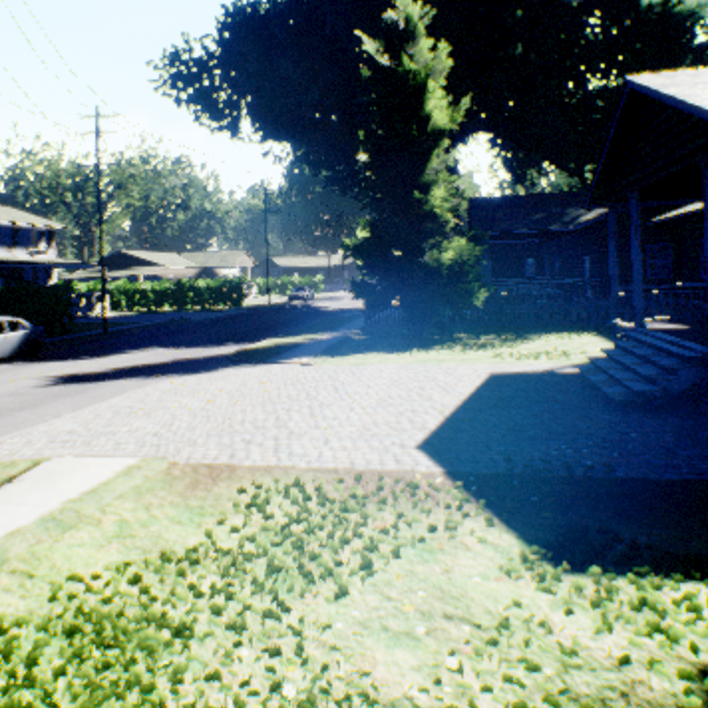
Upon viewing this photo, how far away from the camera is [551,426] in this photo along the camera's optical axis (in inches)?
443

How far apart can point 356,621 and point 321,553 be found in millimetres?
1010

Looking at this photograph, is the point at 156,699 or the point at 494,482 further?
the point at 494,482

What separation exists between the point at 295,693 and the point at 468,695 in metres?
1.16

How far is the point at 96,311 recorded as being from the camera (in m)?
53.0

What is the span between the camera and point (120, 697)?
4362mm

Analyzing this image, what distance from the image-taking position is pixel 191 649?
16.3 feet

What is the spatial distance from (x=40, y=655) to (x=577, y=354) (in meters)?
17.9

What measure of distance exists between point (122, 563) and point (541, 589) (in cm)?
381

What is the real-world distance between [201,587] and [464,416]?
7.20 metres

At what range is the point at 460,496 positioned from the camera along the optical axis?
25.8 ft

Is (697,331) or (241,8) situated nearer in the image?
(697,331)

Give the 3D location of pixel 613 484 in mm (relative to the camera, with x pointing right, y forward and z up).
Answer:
(3137, 8374, -1531)

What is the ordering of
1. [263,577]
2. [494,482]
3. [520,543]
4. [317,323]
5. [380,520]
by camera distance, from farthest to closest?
1. [317,323]
2. [494,482]
3. [380,520]
4. [520,543]
5. [263,577]

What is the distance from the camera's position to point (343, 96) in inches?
1740

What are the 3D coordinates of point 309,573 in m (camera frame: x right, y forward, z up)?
(-0.43, 5.97, -1.92)

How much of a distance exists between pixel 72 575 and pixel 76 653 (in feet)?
4.66

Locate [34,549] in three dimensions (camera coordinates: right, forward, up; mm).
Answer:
(-3280, 6560, -1970)

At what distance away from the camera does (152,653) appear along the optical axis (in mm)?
4746

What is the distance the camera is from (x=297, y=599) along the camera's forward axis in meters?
5.64

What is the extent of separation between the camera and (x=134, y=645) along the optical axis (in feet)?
15.7

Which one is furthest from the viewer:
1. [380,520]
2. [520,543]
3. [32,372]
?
[32,372]
